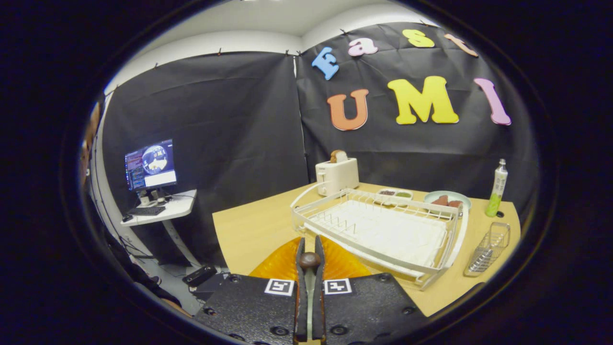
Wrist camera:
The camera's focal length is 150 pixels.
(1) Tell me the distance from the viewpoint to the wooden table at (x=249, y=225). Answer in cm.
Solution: 43.9
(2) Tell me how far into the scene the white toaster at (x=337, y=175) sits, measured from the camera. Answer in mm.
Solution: 628
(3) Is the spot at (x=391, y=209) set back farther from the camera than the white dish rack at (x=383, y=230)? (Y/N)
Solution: Y
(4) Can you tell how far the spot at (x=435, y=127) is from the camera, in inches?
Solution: 22.0
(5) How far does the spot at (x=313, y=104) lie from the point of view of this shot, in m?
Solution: 1.042
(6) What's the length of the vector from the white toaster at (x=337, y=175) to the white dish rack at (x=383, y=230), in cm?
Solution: 33.4
